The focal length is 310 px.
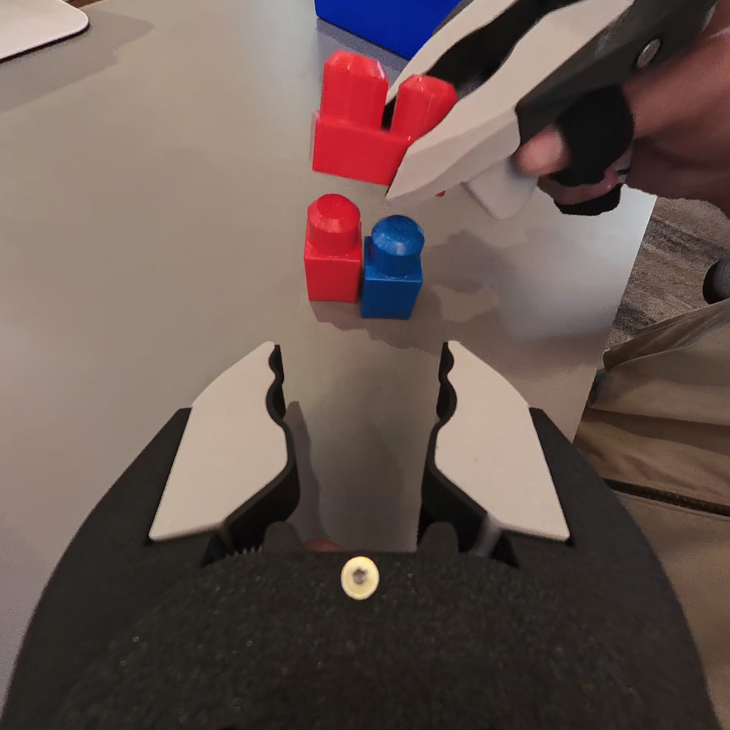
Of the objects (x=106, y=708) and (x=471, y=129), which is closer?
(x=106, y=708)

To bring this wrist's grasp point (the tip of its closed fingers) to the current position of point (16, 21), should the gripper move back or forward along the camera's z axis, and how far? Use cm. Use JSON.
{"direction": "forward", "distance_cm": 14.1}

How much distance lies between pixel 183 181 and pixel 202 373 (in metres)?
0.160

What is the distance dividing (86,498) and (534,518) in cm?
18.4

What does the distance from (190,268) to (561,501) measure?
0.733 feet

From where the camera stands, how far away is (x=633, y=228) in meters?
0.255

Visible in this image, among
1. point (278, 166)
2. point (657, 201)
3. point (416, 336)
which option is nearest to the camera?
point (416, 336)

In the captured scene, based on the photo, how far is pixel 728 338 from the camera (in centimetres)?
20.0

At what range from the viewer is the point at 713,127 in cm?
12.1

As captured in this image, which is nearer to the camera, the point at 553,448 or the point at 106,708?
the point at 106,708

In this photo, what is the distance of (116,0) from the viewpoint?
1.065 ft

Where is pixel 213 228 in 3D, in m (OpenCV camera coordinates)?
(-0.105, -0.095, 0.213)

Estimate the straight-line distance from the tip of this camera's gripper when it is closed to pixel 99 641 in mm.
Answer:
117

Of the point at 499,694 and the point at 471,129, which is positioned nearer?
the point at 499,694

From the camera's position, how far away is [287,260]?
0.684ft

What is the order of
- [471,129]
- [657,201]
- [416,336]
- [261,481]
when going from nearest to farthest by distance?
[261,481] → [471,129] → [416,336] → [657,201]

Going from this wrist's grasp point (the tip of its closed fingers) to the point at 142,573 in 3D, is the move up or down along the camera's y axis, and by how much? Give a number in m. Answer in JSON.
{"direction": "down", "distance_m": 0.046}

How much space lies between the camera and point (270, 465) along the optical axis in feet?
0.237

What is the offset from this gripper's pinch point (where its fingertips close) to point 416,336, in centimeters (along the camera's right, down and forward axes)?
(3.3, -0.9, 5.1)

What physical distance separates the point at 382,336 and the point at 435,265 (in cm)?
7.2

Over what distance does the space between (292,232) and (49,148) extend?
19.7 centimetres

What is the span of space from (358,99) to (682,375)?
263 mm

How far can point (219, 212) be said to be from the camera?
0.720 ft

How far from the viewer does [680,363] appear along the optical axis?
8.45 inches

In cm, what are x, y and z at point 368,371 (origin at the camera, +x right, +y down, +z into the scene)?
(0.2, 0.4, 18.1)

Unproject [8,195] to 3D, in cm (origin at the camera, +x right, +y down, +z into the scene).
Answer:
(-24.1, -11.5, 20.7)

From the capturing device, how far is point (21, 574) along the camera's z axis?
0.128m
